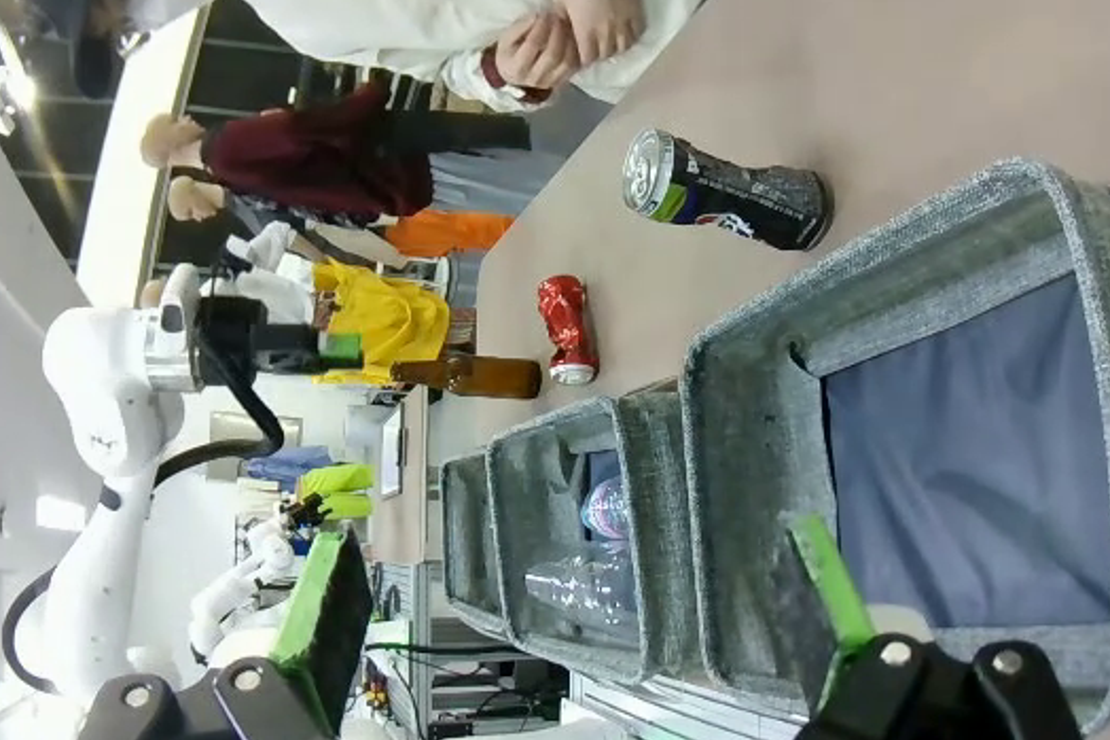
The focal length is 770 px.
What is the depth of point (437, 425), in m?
2.62
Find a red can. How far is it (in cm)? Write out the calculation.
Position in the image: (575, 365)
Edges: (559, 277), (576, 382)
Size in pixels = sqrt((576 - 559)**2 + (382 - 277)**2) = 106 px
True size ~ 12.1 cm
Depth = focal length * true size / size in pixels = 770 * 12.1 / 106 = 87.9 cm
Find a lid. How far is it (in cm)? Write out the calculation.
Position in the image: (649, 155)
Edges: (641, 212), (652, 130)
Size in pixels = sqrt((652 - 641)**2 + (212 - 130)**2) = 83 px
True size ~ 5.2 cm
Depth = focal length * true size / size in pixels = 770 * 5.2 / 83 = 48.2 cm
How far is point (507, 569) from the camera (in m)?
0.77
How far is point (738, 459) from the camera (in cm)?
47.8
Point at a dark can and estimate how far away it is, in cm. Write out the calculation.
Position in the image: (776, 206)
Edges: (623, 166), (830, 221)
Size in pixels = sqrt((830 - 623)**2 + (221 - 166)**2) = 214 px
True size ~ 14.1 cm
Depth = focal length * true size / size in pixels = 770 * 14.1 / 214 = 50.7 cm
